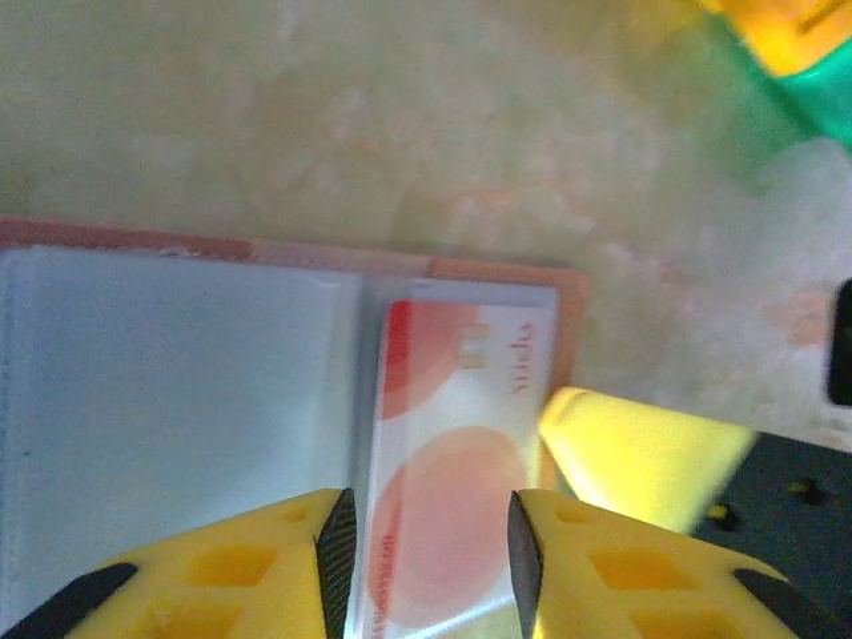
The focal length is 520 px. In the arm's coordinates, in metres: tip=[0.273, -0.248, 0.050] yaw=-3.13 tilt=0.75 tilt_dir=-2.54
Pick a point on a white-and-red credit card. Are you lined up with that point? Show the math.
White-and-red credit card: at (459, 400)
Where the gripper would land if lowered vertically: (359, 440)
Error right in the picture ≈ 0.029 m
Error up in the picture ≈ 0.006 m
Picture right, in the arm's axes = (cos(yaw), sin(yaw)) = (cos(-3.13), sin(-3.13)) = (-1.000, -0.012)
Picture up, in the arm's axes = (-sin(yaw), cos(yaw)) = (0.012, -1.000)
Move = error right × picture right + error up × picture up = 0.029 × (-1.000, -0.012) + 0.006 × (0.012, -1.000) = (-0.029, -0.006) m
New position = tip + move = (0.273, -0.248) + (-0.029, -0.006) = (0.244, -0.254) m
Distance to move = √((-0.029)² + (-0.006)²) = 0.030 m
Lined up (within 0.02 m)? 0.030 ≥ 0.02, so no
